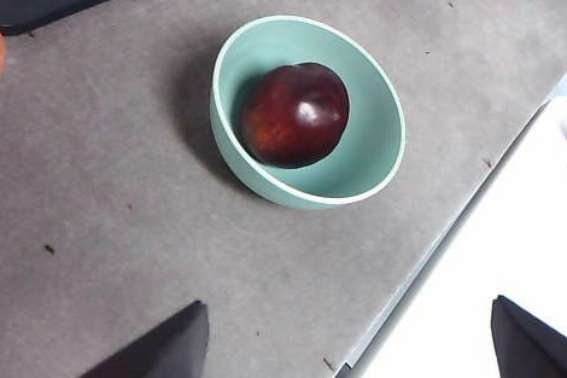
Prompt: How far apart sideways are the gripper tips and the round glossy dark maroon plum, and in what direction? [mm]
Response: left by 32 millimetres

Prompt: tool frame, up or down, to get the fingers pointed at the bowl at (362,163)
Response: down

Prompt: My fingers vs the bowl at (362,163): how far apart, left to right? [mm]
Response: right by 6 millimetres

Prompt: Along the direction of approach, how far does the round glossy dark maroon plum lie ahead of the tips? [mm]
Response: 194 millimetres

